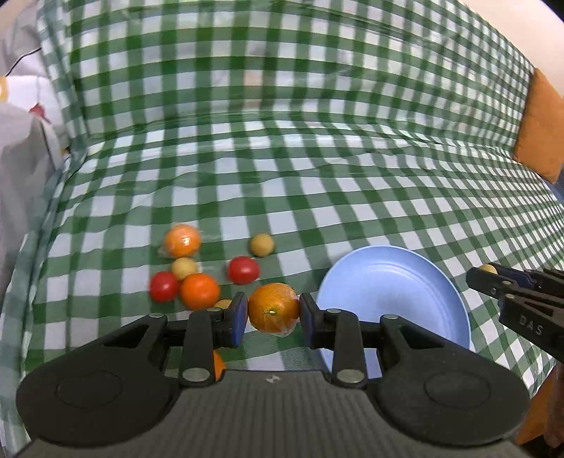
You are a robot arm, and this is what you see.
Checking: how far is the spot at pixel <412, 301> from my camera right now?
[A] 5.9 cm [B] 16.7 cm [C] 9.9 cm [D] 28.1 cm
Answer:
[D] 28.1 cm
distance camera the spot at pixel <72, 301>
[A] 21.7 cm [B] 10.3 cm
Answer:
[A] 21.7 cm
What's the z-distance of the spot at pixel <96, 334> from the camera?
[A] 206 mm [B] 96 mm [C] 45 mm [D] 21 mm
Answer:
[A] 206 mm
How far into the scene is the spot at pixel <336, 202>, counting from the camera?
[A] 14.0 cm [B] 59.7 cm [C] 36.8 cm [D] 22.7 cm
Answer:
[C] 36.8 cm
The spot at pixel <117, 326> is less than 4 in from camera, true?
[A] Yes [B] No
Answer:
[B] No
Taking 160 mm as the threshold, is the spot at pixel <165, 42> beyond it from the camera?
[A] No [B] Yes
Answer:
[B] Yes
